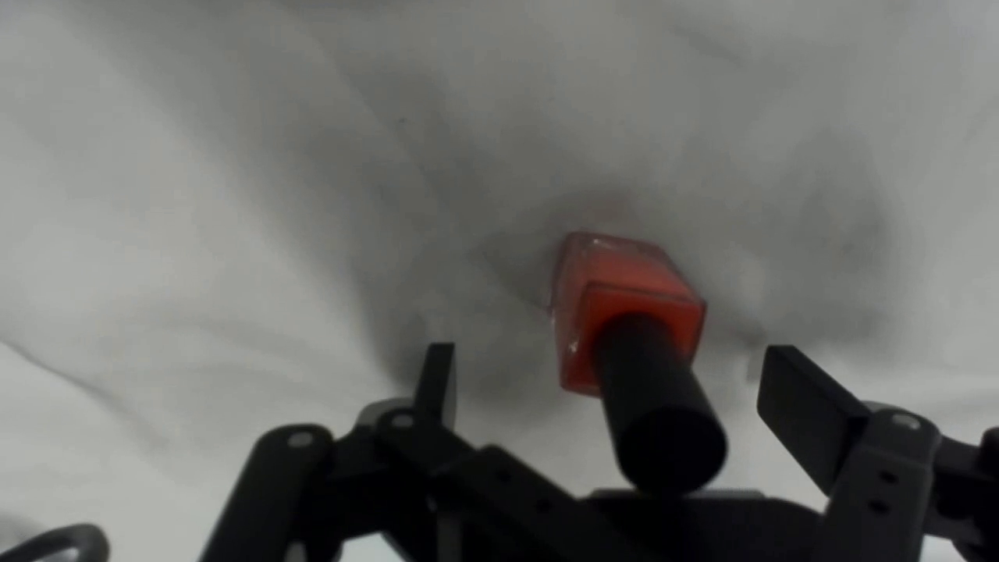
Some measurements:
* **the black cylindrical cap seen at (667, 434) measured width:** 1.8 centimeters
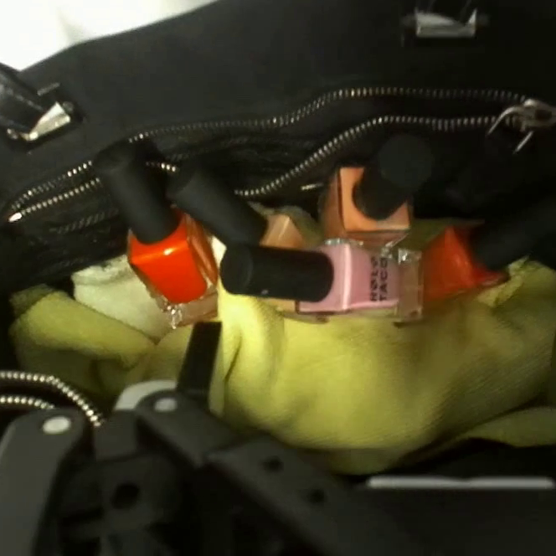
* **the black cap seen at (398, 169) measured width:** 1.7 centimeters
